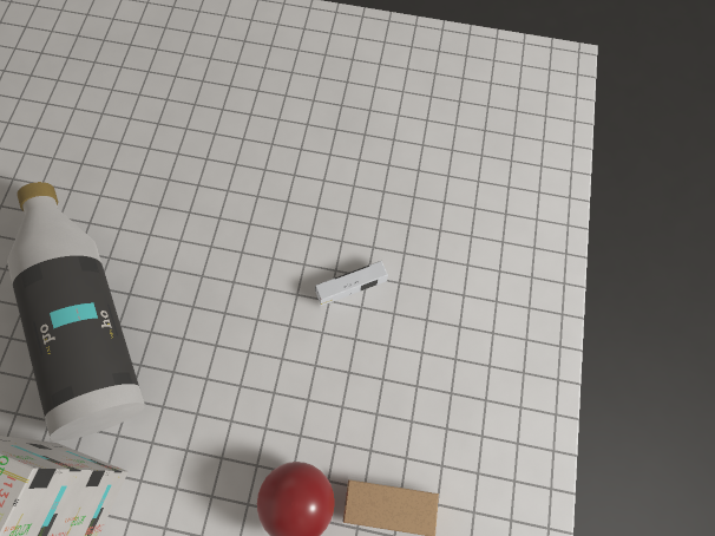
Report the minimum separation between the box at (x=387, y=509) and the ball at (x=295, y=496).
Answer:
0.01m.
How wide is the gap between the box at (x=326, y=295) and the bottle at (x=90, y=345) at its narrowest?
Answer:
0.16m.
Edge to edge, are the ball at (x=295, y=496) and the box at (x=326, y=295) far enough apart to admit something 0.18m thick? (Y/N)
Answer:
N.
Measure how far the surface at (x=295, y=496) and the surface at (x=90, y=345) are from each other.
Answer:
0.19m.
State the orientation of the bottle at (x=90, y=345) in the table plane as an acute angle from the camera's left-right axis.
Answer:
66 degrees.
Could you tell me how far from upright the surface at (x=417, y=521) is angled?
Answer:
90 degrees.
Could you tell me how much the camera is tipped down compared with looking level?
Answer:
70 degrees.
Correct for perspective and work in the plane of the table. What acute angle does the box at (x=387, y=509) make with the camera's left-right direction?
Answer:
8 degrees.
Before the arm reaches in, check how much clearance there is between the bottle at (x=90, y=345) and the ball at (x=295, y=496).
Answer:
0.11m.
